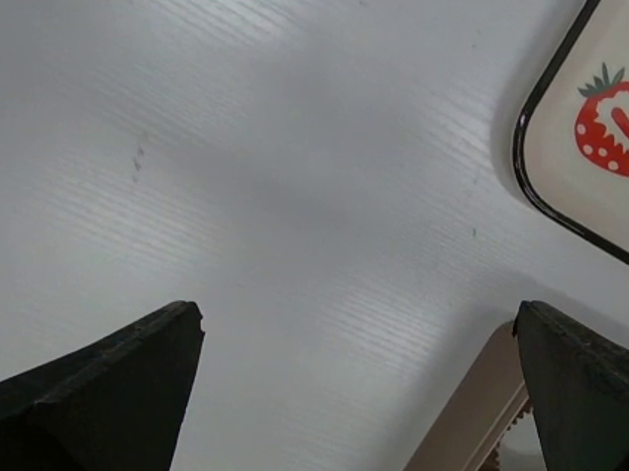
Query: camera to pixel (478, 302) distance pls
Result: 332mm
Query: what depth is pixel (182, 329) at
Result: 139mm
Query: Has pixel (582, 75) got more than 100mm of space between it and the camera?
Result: yes
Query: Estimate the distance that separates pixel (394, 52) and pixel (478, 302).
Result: 148mm
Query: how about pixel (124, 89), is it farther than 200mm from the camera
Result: yes
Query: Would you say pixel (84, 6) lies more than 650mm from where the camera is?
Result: no
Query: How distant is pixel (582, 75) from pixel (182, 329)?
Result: 254mm
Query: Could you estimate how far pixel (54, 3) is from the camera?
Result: 280mm
